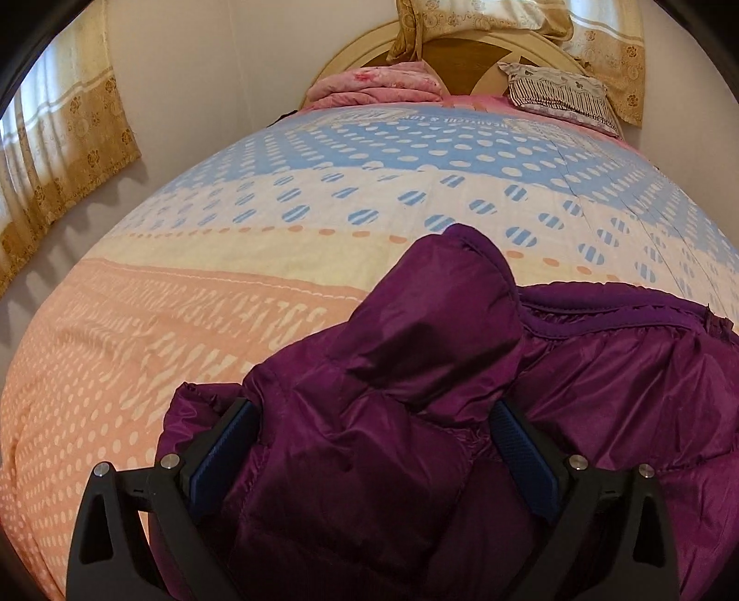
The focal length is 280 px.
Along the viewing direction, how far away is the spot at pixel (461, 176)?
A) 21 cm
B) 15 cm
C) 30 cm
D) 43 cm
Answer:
C)
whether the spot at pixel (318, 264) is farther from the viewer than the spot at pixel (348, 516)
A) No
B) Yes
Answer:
B)
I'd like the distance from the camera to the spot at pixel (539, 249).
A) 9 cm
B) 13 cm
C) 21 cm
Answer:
C)
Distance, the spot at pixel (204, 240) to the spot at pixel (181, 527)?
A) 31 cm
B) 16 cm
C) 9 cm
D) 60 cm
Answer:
A)
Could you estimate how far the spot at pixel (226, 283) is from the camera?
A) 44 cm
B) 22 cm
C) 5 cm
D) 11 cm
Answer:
B)
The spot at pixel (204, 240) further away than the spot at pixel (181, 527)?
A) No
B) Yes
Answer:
B)
